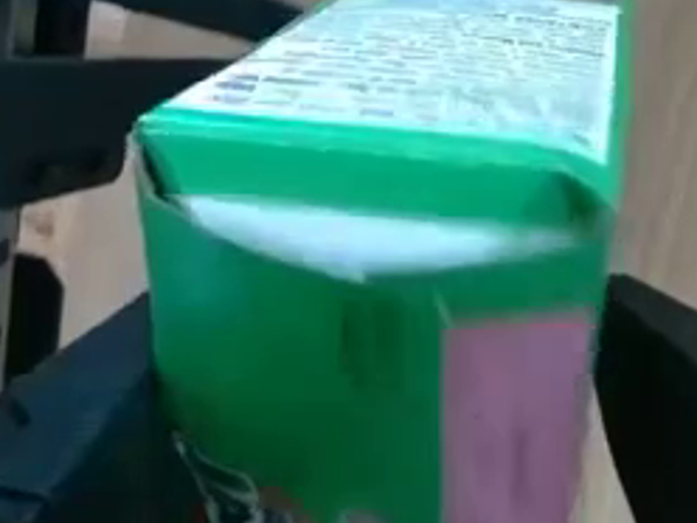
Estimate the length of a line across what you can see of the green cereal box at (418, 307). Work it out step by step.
True size ≈ 3.6 cm
Edge pixels: (153, 307), (597, 307)
Size in pixels = 597 - 153 = 444 px
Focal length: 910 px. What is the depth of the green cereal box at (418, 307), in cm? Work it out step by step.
Depth = focal length * true size / size in pixels = 910 * 3.6 / 444 = 7.4 cm
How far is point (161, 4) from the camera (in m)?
0.174
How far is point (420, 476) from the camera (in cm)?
7.4
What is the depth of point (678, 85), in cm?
19.5
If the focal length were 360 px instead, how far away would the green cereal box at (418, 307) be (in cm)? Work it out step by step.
Depth = focal length * true size / size in pixels = 360 * 3.6 / 444 = 2.9 cm
